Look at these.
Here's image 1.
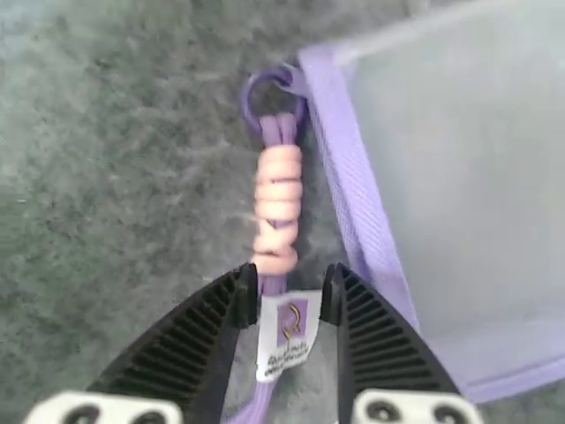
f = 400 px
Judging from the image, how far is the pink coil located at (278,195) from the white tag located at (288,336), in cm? Around 5.1 cm, point to point.
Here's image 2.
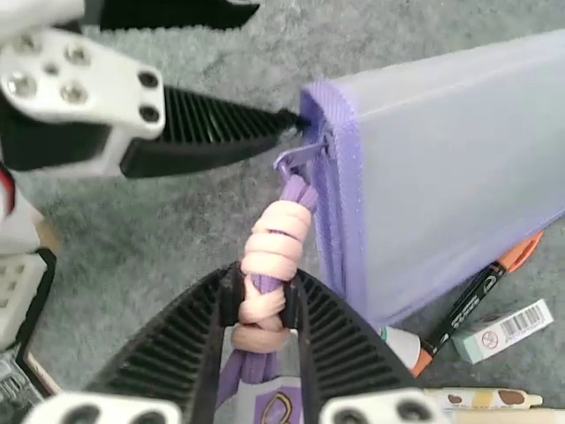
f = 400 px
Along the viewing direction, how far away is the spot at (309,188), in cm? Roughly 12.6 cm from the viewpoint.
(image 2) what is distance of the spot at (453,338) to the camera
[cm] 24.2 cm or so.
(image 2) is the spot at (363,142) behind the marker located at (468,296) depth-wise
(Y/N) N
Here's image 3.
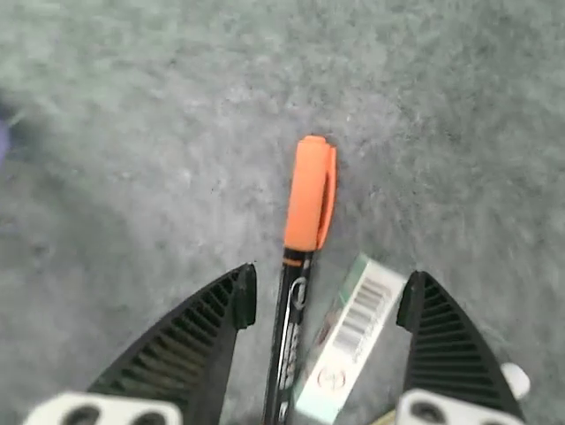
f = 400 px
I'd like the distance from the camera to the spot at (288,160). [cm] Close to 15.2 cm.
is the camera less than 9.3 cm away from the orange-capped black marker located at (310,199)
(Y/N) N
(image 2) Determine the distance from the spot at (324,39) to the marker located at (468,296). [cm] Best guess: 19.7 cm.
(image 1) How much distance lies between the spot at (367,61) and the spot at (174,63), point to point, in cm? Close to 6.7 cm.
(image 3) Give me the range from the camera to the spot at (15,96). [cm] It's 14.9 cm away.
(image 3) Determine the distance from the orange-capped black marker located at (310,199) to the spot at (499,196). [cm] Around 7.4 cm.
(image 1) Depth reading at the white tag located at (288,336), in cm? Roughly 13.8 cm from the viewpoint.
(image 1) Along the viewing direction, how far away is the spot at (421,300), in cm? The spot at (421,300) sits about 14.8 cm away.
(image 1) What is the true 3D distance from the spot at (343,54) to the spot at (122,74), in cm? approx 7.6 cm
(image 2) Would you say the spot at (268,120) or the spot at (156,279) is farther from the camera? The spot at (156,279), by depth.
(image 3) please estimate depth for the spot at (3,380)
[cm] Around 15.3 cm.
